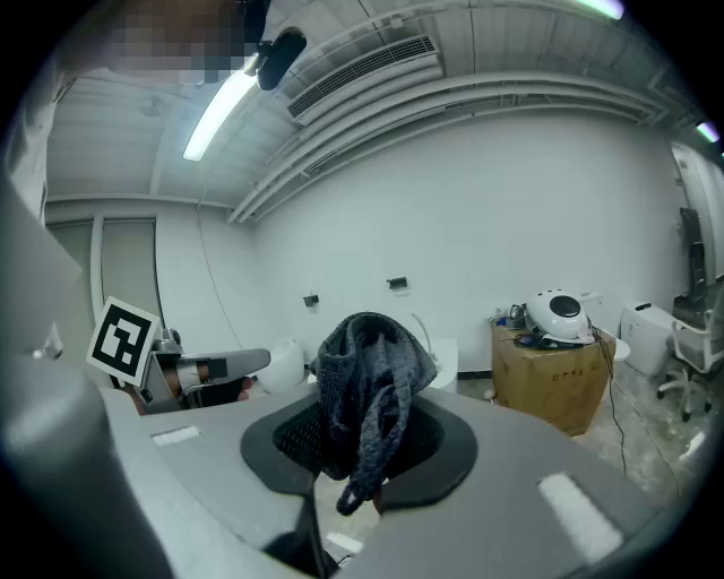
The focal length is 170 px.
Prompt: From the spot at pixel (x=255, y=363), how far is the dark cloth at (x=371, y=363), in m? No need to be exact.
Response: ~0.17 metres

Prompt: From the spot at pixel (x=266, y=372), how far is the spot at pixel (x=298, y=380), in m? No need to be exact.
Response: ~0.46 metres

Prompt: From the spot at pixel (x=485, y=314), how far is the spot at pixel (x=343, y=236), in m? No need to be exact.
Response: ~1.68 metres

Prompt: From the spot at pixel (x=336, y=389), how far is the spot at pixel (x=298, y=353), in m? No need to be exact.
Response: ~2.36 metres

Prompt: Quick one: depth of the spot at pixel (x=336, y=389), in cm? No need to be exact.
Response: ~8 centimetres

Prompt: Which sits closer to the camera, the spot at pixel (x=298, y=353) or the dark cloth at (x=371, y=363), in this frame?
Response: The dark cloth at (x=371, y=363)

